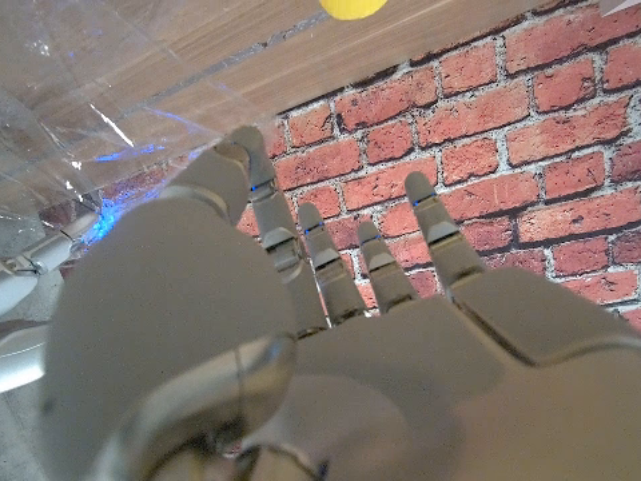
Input: How far off is the surface at <394, 108> from whoever took this picture?
Output: Along the camera's viewing axis, the surface at <394, 108> is 554 millimetres out.
Input: Give me the depth of the surface at <278, 111>.
Output: The range from the camera to the surface at <278, 111> is 579 millimetres.
Input: How much distance lies between the surface at <553, 250> and the surface at <278, 111>, point to point?
Output: Between the surface at <553, 250> and the surface at <278, 111>, the distance is 566 millimetres.
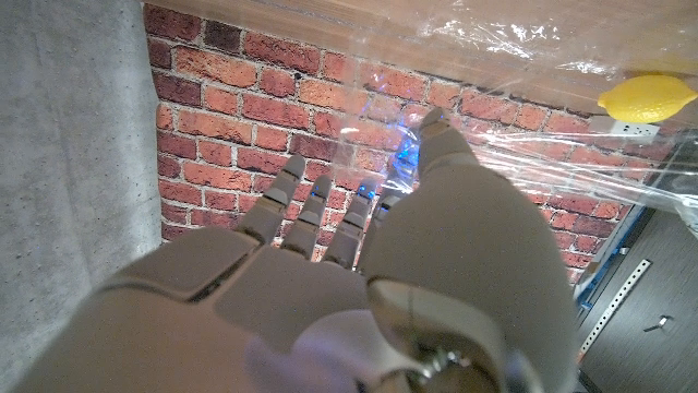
Input: How far off is the surface at <611, 68> from whoever took this picture?
Output: Along the camera's viewing axis, the surface at <611, 68> is 339 millimetres out.
Input: Give me the depth of the plastic wrap at pixel <524, 44>.
Output: The range from the camera to the plastic wrap at pixel <524, 44> is 323 millimetres.
Input: How much distance lies between the surface at <585, 217> and the plastic wrap at pixel <524, 44>, point to point?
Output: Between the surface at <585, 217> and the plastic wrap at pixel <524, 44>, the distance is 850 millimetres.
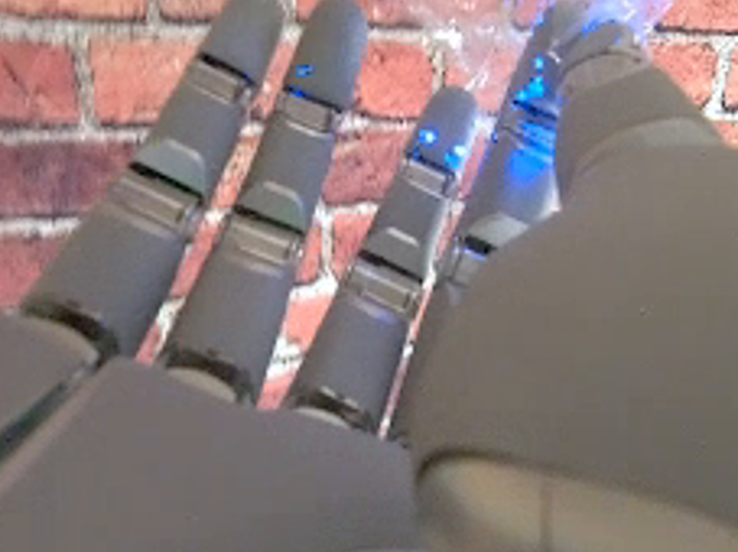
Input: How far off is the surface at <352, 222> from whoever took this picture?
Output: Along the camera's viewing axis, the surface at <352, 222> is 633 millimetres out.
Input: Give me the depth of the surface at <121, 118>.
Output: The range from the camera to the surface at <121, 118> is 554 millimetres.
Input: How much distance lies between the surface at <1, 274> and the surface at <121, 118>, point to point?
Output: Between the surface at <1, 274> and the surface at <121, 118>, the distance is 148 millimetres.
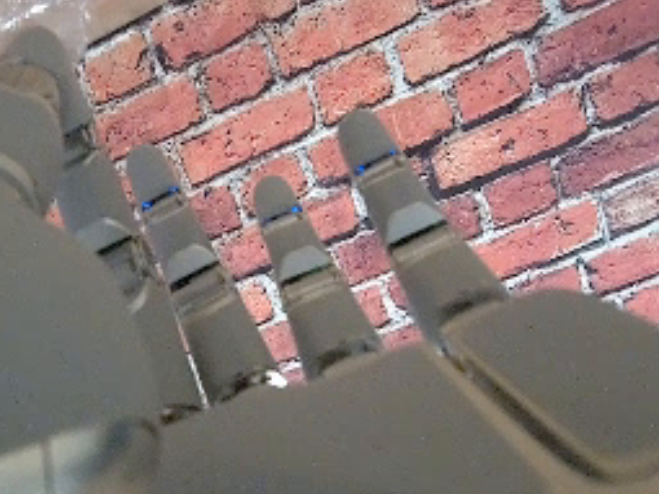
Input: How far off is the brick wall at pixel <572, 109> from whoever took this picture?
Output: Along the camera's viewing axis, the brick wall at pixel <572, 109> is 833 millimetres out.
Input: Give me the depth of the surface at <239, 42>.
Output: The range from the camera to the surface at <239, 42> is 726 millimetres.
Input: How much distance lies between the brick wall at pixel <572, 109> and the surface at <381, 89>, point to point?
Output: Between the brick wall at pixel <572, 109> and the surface at <381, 89>, the distance is 238 millimetres.
